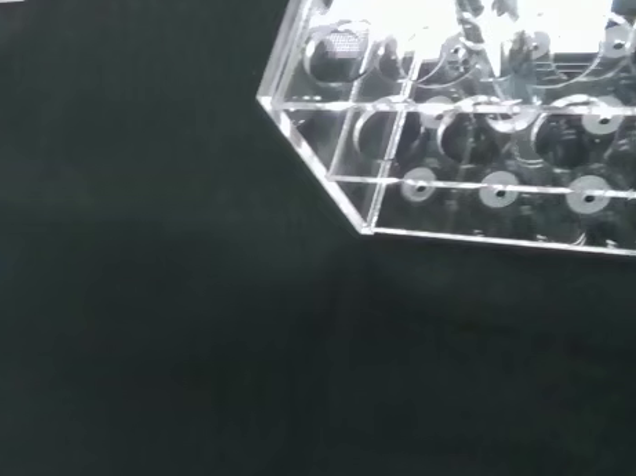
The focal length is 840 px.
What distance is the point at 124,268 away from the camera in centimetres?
29.0

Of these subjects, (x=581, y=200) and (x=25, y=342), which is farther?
(x=25, y=342)

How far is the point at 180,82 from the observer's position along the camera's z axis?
1.047 ft

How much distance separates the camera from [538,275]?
233mm

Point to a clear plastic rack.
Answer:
(493, 195)

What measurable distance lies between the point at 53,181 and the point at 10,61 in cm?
7.7

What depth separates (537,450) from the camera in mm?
214

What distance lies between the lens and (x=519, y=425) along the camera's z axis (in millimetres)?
218

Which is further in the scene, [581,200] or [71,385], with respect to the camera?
[71,385]

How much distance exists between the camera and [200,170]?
11.65 inches

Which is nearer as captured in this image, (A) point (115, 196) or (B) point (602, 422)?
(B) point (602, 422)

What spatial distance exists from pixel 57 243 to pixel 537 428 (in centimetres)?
18.2

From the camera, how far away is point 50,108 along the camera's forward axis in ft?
1.119

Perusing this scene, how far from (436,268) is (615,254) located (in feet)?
0.156

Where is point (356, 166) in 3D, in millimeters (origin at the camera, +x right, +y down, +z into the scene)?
(11, -21, 245)

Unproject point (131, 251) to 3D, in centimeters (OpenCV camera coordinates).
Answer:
(-6.5, 0.5, 29.2)

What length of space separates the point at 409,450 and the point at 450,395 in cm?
1.8

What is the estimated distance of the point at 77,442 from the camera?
10.48 inches
